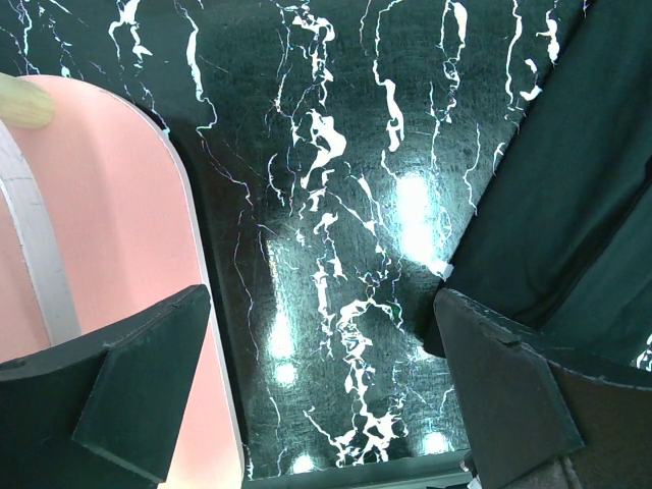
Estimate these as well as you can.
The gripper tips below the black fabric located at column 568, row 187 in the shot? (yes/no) Yes.
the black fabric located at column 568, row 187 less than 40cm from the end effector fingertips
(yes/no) Yes.
